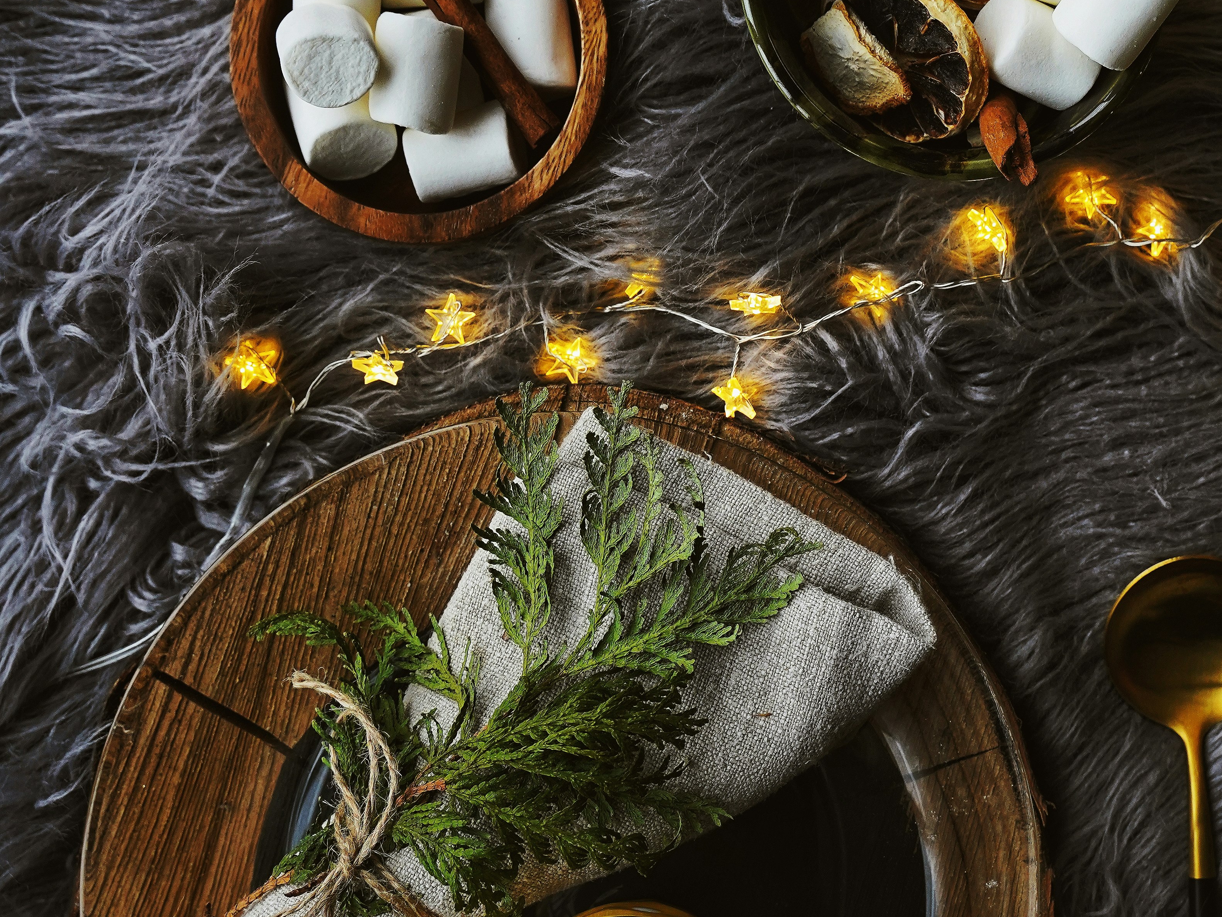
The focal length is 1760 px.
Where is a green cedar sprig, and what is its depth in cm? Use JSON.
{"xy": [562, 701], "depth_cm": 42.3}
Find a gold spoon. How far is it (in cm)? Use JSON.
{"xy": [1190, 690], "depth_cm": 49.2}
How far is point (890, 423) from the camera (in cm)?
49.4
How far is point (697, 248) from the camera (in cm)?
49.7
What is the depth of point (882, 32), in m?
0.449
